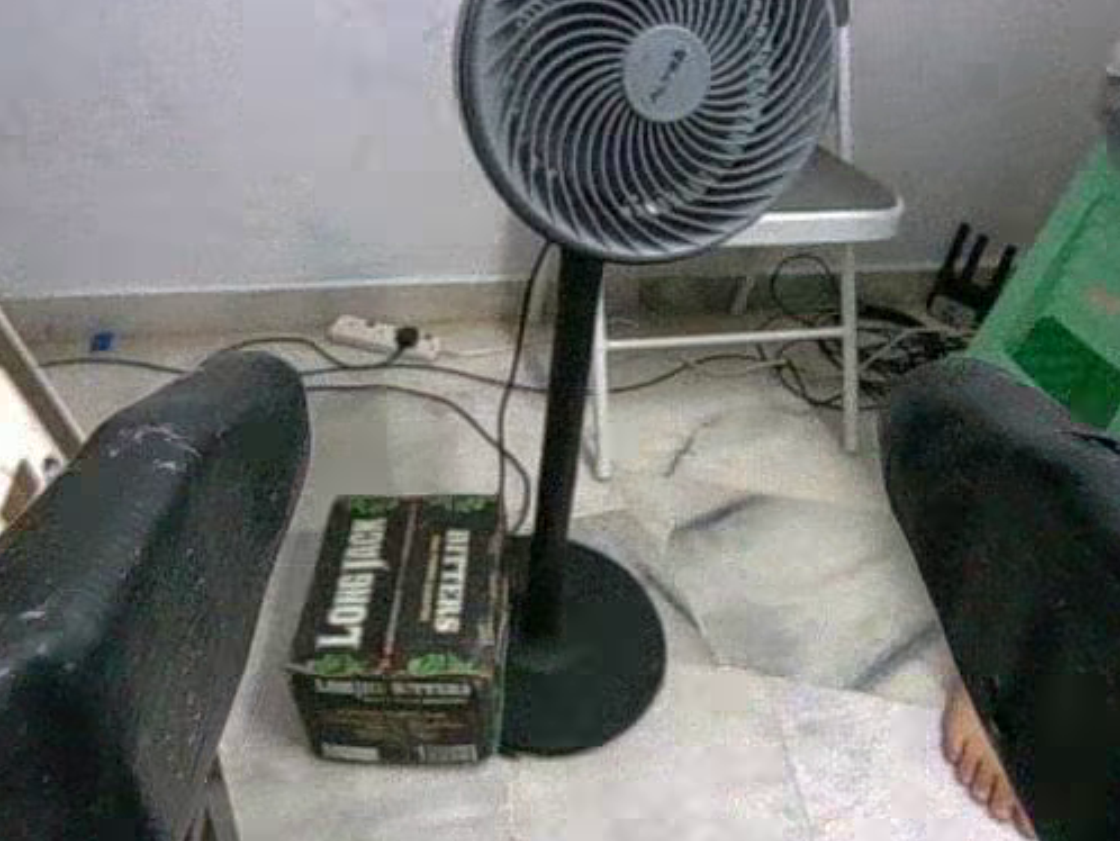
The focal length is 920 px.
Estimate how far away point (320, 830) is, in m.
0.838
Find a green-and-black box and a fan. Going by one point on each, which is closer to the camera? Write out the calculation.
Green-and-black box: pixel (401, 624), depth: about 85.3 cm
Fan: pixel (646, 59), depth: about 58.2 cm
Compare the depths: 58.2 < 85.3
Answer: fan
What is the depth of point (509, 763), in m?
0.902
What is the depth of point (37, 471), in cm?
29.8
